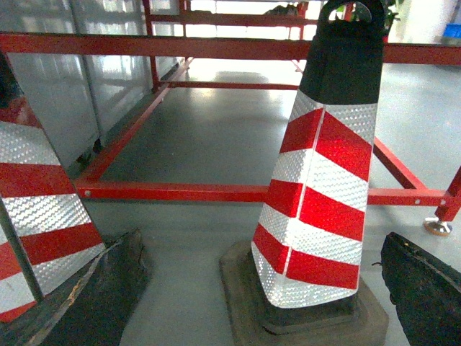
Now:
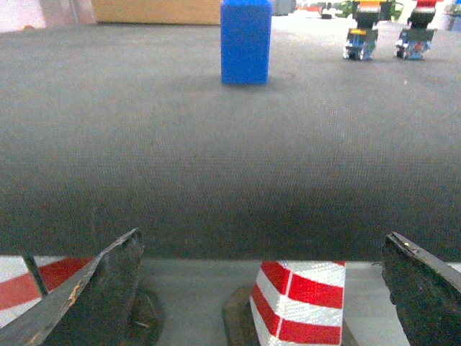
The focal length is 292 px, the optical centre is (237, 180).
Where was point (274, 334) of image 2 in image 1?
[281, 272]
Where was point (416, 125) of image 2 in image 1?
out of view
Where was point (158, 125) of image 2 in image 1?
out of view
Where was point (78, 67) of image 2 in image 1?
out of view
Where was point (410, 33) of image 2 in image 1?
out of view
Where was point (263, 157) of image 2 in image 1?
out of view
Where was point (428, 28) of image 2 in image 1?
out of view
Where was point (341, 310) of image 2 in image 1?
[362, 243]
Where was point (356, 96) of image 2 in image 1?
out of view
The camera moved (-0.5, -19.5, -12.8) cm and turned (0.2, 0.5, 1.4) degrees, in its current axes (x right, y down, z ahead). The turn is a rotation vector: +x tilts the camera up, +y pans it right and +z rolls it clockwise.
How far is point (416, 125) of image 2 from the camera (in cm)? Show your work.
Match in image 1: out of view, so can't triangulate
Depth by eye ≈ 20.2 cm
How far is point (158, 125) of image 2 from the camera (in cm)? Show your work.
Match in image 1: out of view, so can't triangulate
Depth by eye ≈ 19.8 cm
